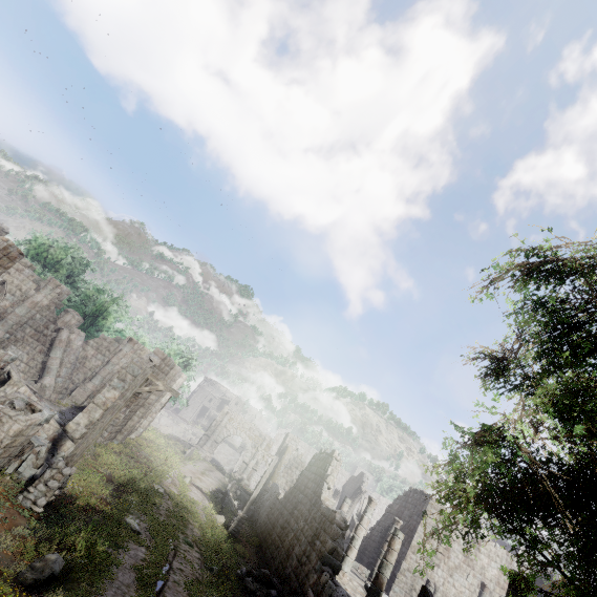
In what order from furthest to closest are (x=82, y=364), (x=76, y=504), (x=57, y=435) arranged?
(x=82, y=364) → (x=57, y=435) → (x=76, y=504)

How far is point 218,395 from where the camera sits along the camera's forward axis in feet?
261

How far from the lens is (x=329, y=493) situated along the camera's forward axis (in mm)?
18039

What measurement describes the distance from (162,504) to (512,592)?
14.8m

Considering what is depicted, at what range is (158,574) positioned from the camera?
11.2 meters

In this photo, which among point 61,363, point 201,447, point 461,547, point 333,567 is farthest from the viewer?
point 201,447

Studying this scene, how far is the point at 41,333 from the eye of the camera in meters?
23.7

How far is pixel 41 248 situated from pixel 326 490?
38.4 metres

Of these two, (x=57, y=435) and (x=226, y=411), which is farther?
(x=226, y=411)

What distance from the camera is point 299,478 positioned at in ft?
75.0

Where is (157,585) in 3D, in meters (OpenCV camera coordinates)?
(-4.23, 8.71, 10.64)

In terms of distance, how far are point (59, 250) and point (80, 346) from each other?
820 inches

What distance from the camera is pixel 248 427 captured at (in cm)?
4237

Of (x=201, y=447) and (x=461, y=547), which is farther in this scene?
(x=201, y=447)

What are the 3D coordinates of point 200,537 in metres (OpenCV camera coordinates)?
(-4.46, 11.03, 16.05)

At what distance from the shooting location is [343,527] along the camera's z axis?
14426mm

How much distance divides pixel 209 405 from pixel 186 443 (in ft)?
125

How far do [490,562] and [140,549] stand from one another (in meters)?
25.9

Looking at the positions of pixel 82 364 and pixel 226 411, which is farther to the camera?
pixel 226 411

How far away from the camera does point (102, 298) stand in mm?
31279

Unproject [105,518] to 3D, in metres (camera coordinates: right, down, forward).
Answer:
(-6.84, 7.83, 12.51)

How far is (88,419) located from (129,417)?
6.36 meters

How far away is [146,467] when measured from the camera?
21940mm
